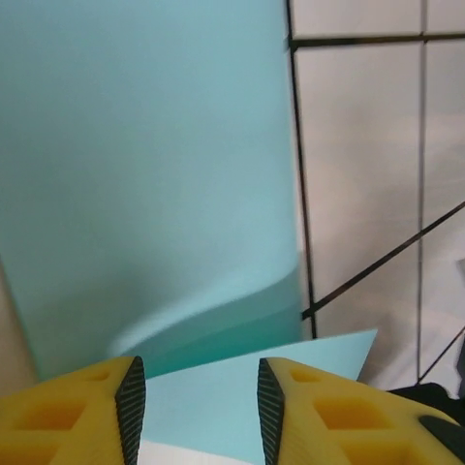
(1) Should the hand be moved left or right to match up with the paper located at <123, 125>?
Solution: left
(2) In the gripper frame, how far must I translate up or down so I'm aligned with the paper located at <123, 125>? Use cm. Use signs: + is up.
Solution: +5.5
(3) Find the depth of the paper located at <123, 125>. Use cm.
Solution: 9.4
